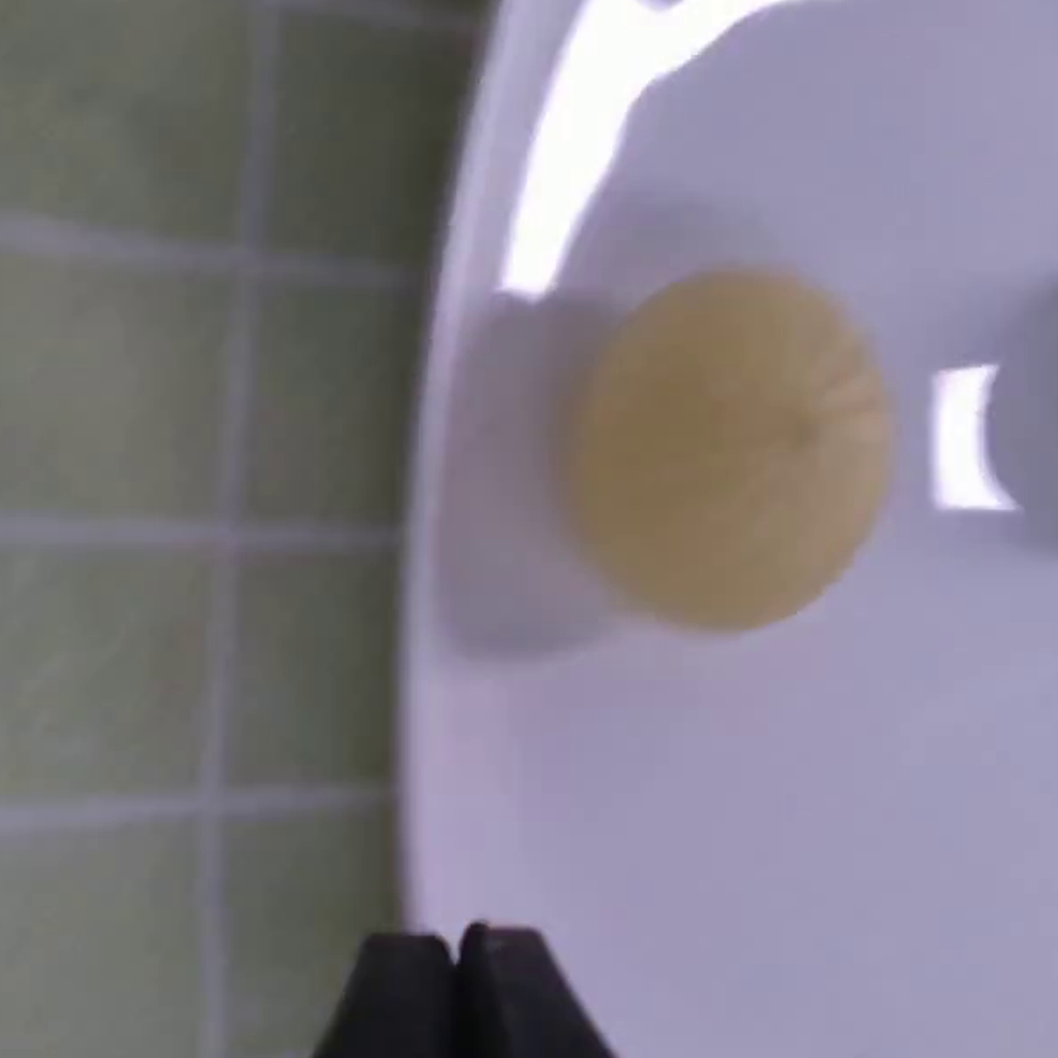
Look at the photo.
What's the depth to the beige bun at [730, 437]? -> roughly 24.2 cm
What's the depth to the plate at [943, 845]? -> roughly 30.8 cm
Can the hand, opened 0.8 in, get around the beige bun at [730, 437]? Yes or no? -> no
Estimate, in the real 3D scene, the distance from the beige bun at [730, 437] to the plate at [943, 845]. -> roughly 11.1 cm
